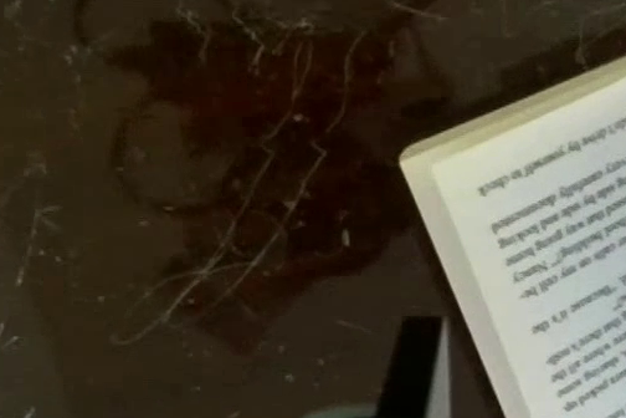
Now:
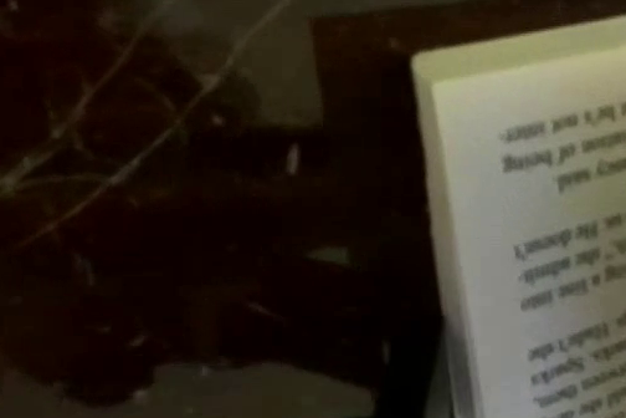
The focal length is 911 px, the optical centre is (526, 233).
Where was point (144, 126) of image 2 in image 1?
[264, 233]
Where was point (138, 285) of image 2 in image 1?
[276, 317]
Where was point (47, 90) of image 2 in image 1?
[215, 224]
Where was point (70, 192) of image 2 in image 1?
[234, 273]
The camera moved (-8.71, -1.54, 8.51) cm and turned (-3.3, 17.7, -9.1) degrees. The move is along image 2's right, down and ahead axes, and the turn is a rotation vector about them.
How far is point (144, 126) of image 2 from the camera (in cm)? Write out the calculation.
In image 1: (264, 233)
Lens distortion: small
Without the rotation = (264, 233) rotated by (3.3, -17.7, 9.1) degrees = (-74, 103)
Shift in x = -74 - 144 = -218 px
Pixels from centre = -74 - 526 = -600 px
Depth = (focal length * move right - pixels from centre * move ahead) / shift = (911 * (-8.71) - (-600) * 8.51) / (-218) = (-7934.81 - (-5106)) / (-218) = -2828.81 / (-218) = 13.0 cm
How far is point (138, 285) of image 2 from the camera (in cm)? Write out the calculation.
In image 1: (276, 317)
Lens distortion: small
Without the rotation = (276, 317) rotated by (3.3, -17.7, 9.1) degrees = (-72, 202)
Shift in x = -72 - 138 = -210 px
Pixels from centre = -72 - 526 = -598 px
Depth = (focal length * move right - pixels from centre * move ahead) / shift = (911 * (-8.71) - (-598) * 8.51) / (-210) = (-7934.81 - (-5088.98)) / (-210) = -2845.83 / (-210) = 13.6 cm
